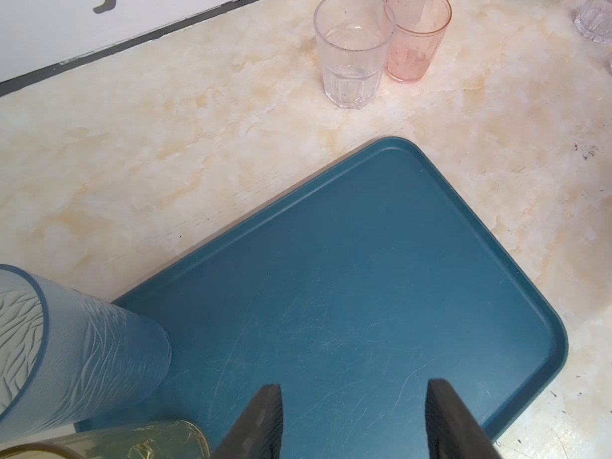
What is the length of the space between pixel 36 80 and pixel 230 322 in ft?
1.289

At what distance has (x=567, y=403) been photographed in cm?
27.0

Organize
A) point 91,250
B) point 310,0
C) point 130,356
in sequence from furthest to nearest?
point 310,0 → point 91,250 → point 130,356

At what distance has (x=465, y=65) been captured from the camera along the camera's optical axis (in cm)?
40.3

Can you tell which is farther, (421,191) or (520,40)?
(520,40)

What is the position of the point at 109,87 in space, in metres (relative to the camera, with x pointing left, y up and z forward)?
(0.232, 0.161, 0.430)

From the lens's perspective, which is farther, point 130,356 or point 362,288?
point 362,288

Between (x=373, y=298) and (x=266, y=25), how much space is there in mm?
366

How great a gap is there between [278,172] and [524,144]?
0.289 metres

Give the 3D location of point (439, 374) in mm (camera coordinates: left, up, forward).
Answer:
(-119, -119, 285)

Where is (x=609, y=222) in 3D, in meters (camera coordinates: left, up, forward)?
(-0.329, 0.006, 0.318)

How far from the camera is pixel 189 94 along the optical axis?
1.371 feet

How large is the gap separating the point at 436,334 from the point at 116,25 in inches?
20.74

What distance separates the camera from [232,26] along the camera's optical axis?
1.488 ft

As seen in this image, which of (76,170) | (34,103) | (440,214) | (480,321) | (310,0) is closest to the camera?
(480,321)

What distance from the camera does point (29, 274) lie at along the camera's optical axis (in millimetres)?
195

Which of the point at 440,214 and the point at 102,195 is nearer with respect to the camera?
the point at 440,214

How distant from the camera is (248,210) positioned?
1.179 ft

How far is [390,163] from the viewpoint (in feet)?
1.180

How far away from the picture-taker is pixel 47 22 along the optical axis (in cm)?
43.5

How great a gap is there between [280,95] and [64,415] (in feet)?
1.098

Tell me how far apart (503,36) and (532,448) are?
1.497 feet

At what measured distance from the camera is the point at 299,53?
429 millimetres
